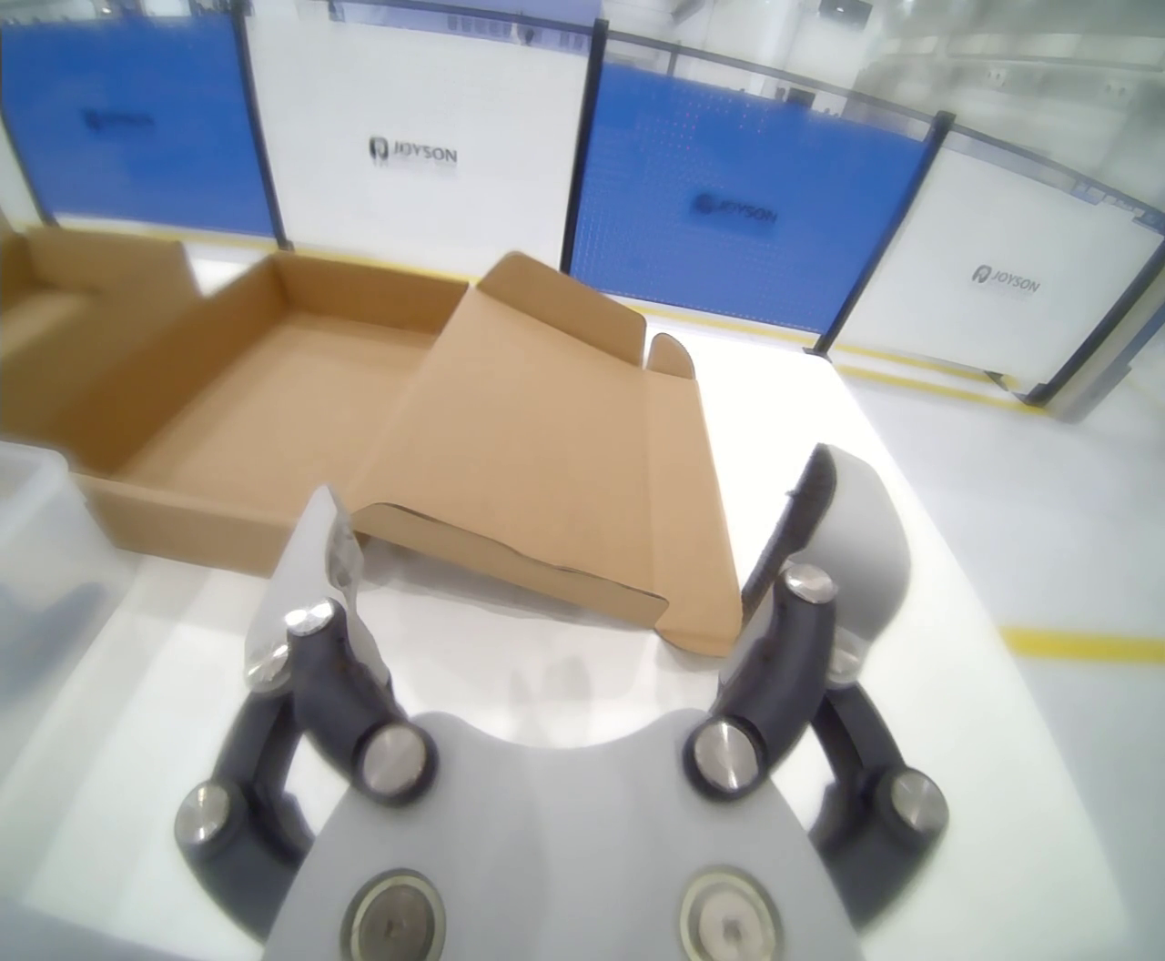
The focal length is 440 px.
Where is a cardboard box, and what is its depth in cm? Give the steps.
Position in the image: (495, 429)
Opposite edges: (116, 366), (713, 471)
Size in pixels = √((713 - 116)² + (471 - 366)²) = 606 px
Physical size ≈ 48.4 cm
Depth = focal length · physical size / size in pixels = 440 · 48.4 / 606 = 35.1 cm
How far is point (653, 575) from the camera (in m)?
0.310
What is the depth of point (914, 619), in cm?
32.6
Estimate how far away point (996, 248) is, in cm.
206.5
